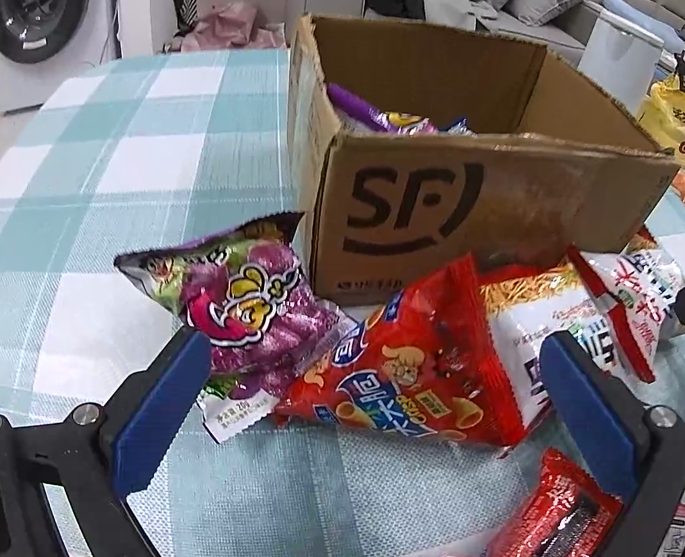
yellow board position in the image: No yellow board in view
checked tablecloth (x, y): (65, 199)
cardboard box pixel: (450, 212)
